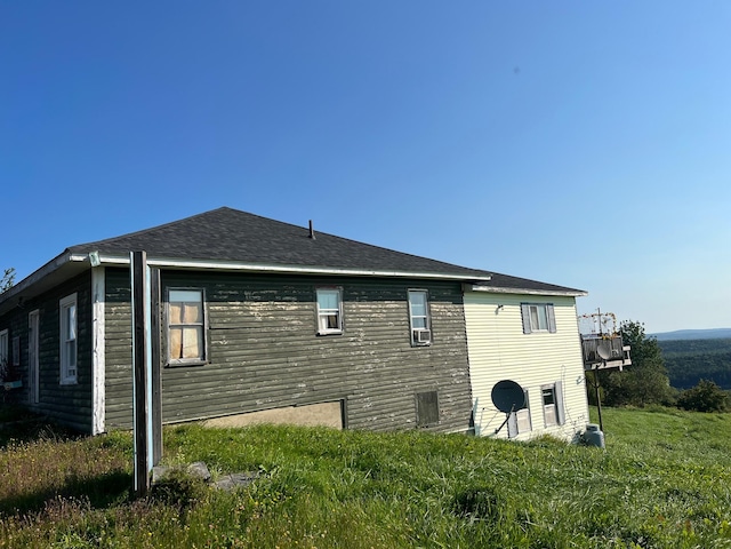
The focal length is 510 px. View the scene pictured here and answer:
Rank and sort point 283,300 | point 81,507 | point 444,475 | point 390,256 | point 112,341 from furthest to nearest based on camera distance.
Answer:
point 390,256 → point 283,300 → point 112,341 → point 444,475 → point 81,507

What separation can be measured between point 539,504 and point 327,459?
320 centimetres

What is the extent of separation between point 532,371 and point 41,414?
15.9 m

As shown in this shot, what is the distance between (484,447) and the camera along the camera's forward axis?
9.09m

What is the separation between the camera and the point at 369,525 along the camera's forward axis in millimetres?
4738

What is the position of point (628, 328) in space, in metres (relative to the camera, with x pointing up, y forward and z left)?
(-7.75, 73.19, -37.62)

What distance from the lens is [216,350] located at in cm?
1152

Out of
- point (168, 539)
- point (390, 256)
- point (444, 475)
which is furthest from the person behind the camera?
point (390, 256)

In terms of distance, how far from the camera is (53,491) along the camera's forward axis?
566cm

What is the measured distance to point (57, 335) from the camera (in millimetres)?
12367

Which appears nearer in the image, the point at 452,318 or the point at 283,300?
the point at 283,300

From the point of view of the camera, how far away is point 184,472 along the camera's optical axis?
5383 mm

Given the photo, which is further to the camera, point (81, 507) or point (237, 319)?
point (237, 319)

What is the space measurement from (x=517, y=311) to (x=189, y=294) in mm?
12545

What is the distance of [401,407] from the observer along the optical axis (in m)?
14.8

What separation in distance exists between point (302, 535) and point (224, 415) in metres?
7.53

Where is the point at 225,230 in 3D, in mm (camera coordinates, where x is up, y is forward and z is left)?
(1194, 13906, 3799)

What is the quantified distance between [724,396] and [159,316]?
47.6m

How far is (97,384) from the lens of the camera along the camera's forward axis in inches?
394

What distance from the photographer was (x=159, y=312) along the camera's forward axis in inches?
237

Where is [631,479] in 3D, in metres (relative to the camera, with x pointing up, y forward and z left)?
(-2.84, 7.10, -3.68)

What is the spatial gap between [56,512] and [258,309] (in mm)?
7585

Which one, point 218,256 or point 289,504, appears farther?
point 218,256
